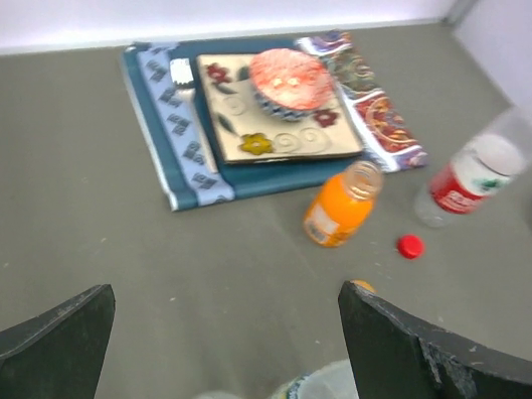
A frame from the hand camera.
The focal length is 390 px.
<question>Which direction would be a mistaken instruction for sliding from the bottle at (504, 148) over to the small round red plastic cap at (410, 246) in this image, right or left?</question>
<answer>right</answer>
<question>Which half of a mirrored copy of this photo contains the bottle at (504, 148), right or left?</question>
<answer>left</answer>
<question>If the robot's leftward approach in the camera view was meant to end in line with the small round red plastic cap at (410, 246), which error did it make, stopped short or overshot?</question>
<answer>overshot</answer>
